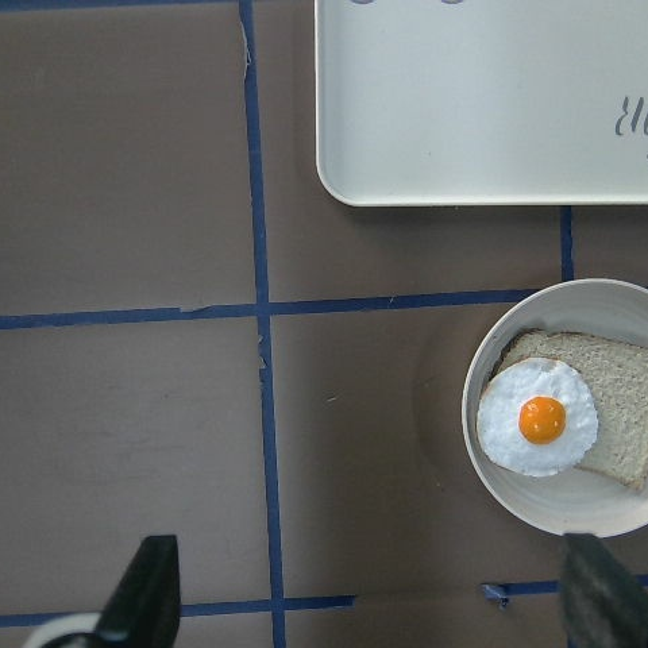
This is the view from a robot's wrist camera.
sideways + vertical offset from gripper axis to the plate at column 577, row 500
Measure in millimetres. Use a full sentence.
It's 194 mm right and 116 mm down in the gripper's frame.

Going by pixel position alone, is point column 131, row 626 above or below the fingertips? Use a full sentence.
In the image, point column 131, row 626 is below the fingertips.

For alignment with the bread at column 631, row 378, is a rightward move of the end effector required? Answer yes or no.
Yes

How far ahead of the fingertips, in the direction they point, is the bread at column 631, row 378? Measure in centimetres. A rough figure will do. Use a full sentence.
The approach-axis offset between the TCP and the bread at column 631, row 378 is 32 cm.

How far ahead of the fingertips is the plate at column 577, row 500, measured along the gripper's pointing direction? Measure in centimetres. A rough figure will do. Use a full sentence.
The forward distance from the fingertips along the gripper's axis to the plate at column 577, row 500 is 32 cm.

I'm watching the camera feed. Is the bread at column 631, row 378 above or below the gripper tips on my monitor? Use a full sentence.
The bread at column 631, row 378 appears above the gripper tips in the photo.

